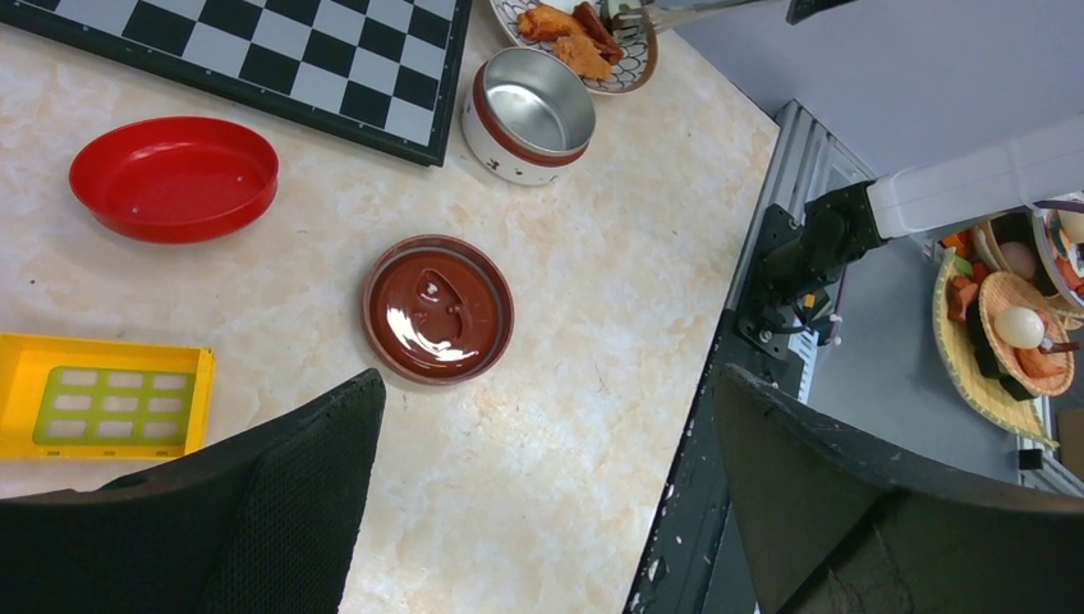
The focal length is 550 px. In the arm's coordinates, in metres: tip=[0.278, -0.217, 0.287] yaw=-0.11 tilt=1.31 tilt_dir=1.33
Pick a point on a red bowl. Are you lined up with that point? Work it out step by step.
Red bowl: pixel (174, 177)
Where the gripper would land if lowered vertically: (385, 479)
Gap right in the picture ≈ -0.164 m
Gap up in the picture ≈ 0.184 m
Picture right, in the arm's axes = (cos(yaw), sin(yaw)) = (cos(-0.11), sin(-0.11)) = (0.994, -0.110)
Picture up, in the arm's axes = (-sin(yaw), cos(yaw)) = (0.110, 0.994)
Move = gap right × picture right + gap up × picture up = -0.164 × (0.994, -0.110) + 0.184 × (0.110, 0.994) = (-0.143, 0.201) m
New position = tip + move = (0.278, -0.217) + (-0.143, 0.201) = (0.135, -0.016) m
Distance to move = √((-0.143)² + 0.201²) = 0.247 m
Lined up (within 0.02 m)? 0.247 ≥ 0.02, so no
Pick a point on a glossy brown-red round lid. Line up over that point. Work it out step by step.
Glossy brown-red round lid: pixel (439, 307)
Where the gripper would land if lowered vertically: (385, 479)
Gap right in the picture ≈ 0.024 m
Gap up in the picture ≈ 0.128 m
Picture right, in the arm's axes = (cos(yaw), sin(yaw)) = (cos(-0.11), sin(-0.11)) = (0.994, -0.110)
Picture up, in the arm's axes = (-sin(yaw), cos(yaw)) = (0.110, 0.994)
Move = gap right × picture right + gap up × picture up = 0.024 × (0.994, -0.110) + 0.128 × (0.110, 0.994) = (0.038, 0.125) m
New position = tip + move = (0.278, -0.217) + (0.038, 0.125) = (0.316, -0.092) m
Distance to move = √(0.038² + 0.125²) = 0.131 m
Lined up before moving (within 0.02 m)? 0.131 ≥ 0.02, so no
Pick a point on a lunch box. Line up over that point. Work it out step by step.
Lunch box: pixel (528, 115)
Where the gripper would land if lowered vertically: (385, 479)
Gap right in the picture ≈ 0.093 m
Gap up in the picture ≈ 0.340 m
Picture right, in the arm's axes = (cos(yaw), sin(yaw)) = (cos(-0.11), sin(-0.11)) = (0.994, -0.110)
Picture up, in the arm's axes = (-sin(yaw), cos(yaw)) = (0.110, 0.994)
Move = gap right × picture right + gap up × picture up = 0.093 × (0.994, -0.110) + 0.340 × (0.110, 0.994) = (0.130, 0.328) m
New position = tip + move = (0.278, -0.217) + (0.130, 0.328) = (0.408, 0.111) m
Distance to move = √(0.130² + 0.328²) = 0.353 m
Lined up before moving (within 0.02 m)? 0.353 ≥ 0.02, so no
